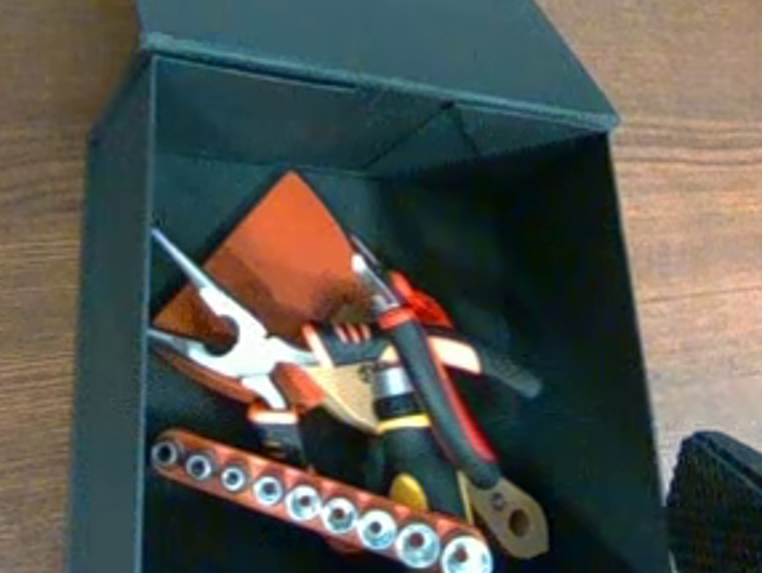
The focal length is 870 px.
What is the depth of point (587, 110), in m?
0.345
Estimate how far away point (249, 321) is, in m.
0.321
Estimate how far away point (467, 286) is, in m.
0.393
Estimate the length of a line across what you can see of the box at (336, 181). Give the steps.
Physical size ≈ 20.6 cm
Edges: (90, 172), (614, 193)
Size in pixels = √((614 − 90)² + (193 − 172)²) = 524 px
